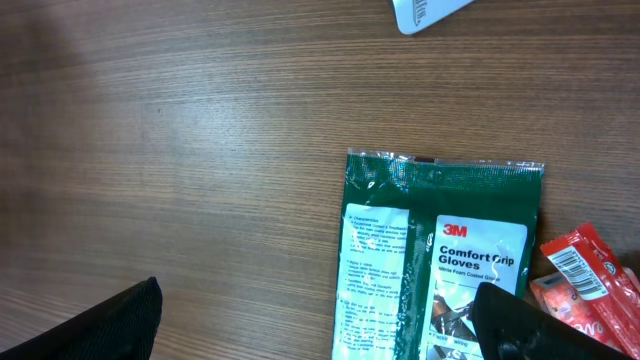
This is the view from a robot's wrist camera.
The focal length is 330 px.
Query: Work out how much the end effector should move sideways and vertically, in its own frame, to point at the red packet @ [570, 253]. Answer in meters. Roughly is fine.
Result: 0.16 m right; 0.06 m down
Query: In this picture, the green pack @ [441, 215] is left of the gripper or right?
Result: right
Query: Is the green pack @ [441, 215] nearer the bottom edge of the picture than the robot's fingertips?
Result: no
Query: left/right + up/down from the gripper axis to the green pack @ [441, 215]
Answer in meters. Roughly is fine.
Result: 0.09 m right; 0.05 m down
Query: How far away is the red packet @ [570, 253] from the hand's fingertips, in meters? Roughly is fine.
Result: 0.19 m
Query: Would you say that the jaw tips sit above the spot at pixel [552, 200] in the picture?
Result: no
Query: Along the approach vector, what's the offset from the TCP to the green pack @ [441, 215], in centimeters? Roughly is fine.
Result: 13 cm
